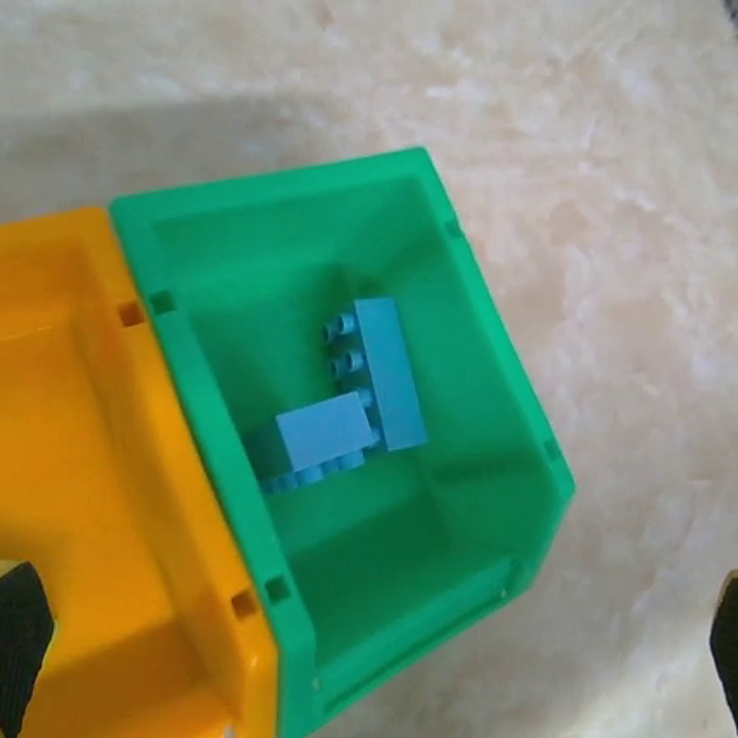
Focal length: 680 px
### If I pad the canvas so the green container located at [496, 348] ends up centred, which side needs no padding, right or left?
left

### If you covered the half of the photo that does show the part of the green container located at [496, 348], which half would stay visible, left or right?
left

